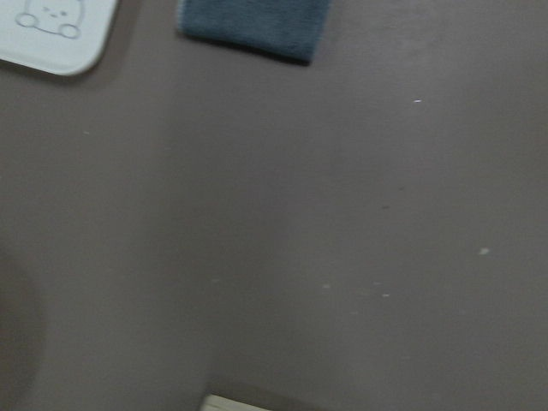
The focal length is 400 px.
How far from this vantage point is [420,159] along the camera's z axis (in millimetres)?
335

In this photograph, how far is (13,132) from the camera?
1.153 feet

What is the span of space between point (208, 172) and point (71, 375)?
21.4 cm

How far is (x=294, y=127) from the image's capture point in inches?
13.39

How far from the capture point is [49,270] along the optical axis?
0.348m

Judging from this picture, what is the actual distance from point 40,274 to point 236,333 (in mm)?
181

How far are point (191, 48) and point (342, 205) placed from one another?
7.45 inches

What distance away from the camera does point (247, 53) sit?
342 mm

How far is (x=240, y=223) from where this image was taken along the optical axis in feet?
1.123

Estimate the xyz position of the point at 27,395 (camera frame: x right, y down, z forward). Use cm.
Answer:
(-21.7, 16.8, 34.6)

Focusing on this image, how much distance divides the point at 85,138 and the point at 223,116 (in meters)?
0.123

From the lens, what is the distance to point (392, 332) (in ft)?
1.103

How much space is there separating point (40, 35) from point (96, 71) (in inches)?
2.25

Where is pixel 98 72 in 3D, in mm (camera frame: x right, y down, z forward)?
(-156, -116, 348)

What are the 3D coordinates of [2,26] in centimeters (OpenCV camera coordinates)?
(-24.0, -15.7, 34.5)

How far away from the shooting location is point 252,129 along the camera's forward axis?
1.121 ft

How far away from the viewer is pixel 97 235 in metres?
0.347

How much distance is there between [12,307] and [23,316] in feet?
0.042
